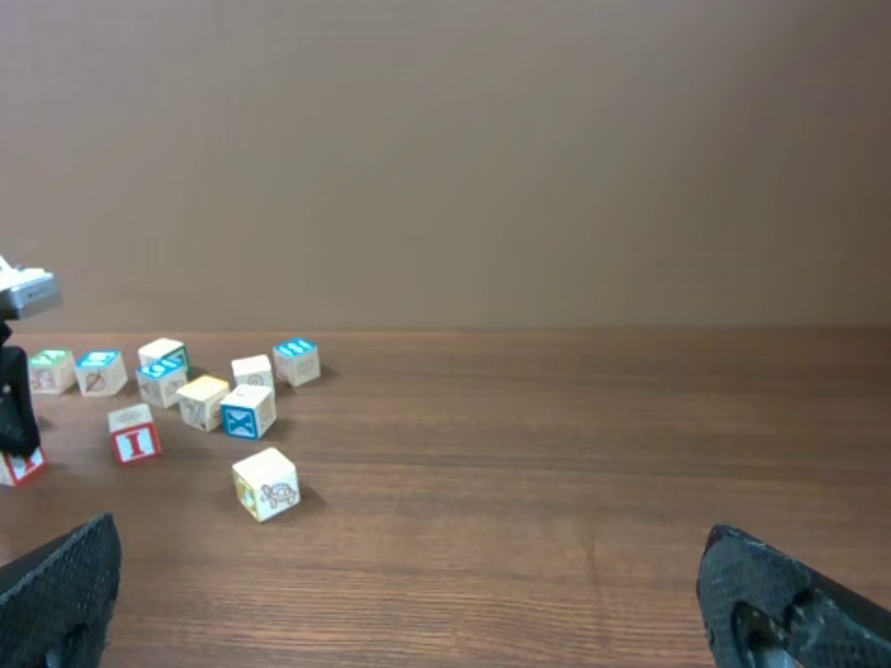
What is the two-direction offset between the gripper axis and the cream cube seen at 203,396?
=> 16.3 centimetres to the left, then 16.8 centimetres down
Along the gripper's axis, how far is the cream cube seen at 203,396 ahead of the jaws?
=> 33.2 centimetres
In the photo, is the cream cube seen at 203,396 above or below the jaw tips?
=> above
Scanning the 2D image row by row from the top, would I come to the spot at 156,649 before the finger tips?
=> no
